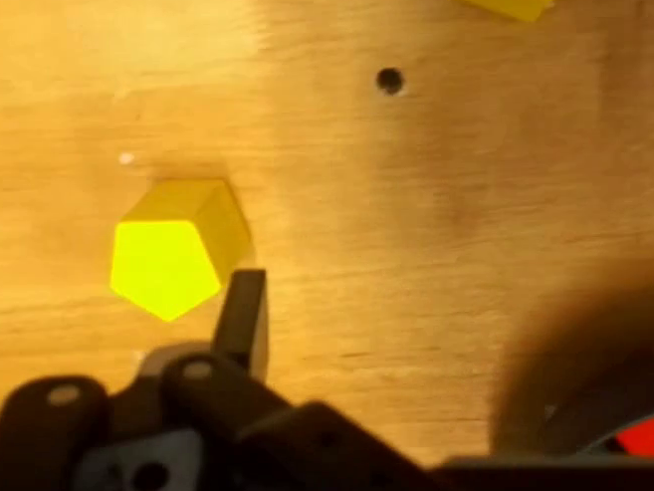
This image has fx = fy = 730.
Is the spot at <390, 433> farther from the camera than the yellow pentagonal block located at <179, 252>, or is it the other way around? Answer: the spot at <390, 433>
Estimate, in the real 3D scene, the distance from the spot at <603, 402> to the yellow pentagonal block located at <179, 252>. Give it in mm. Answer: roughly 149 mm
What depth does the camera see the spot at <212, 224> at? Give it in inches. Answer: roughly 9.7 in
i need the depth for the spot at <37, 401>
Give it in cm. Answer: roughly 10.4 cm
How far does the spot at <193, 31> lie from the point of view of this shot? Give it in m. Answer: roughly 0.248 m
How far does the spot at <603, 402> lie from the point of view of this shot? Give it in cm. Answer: roughly 24.3 cm
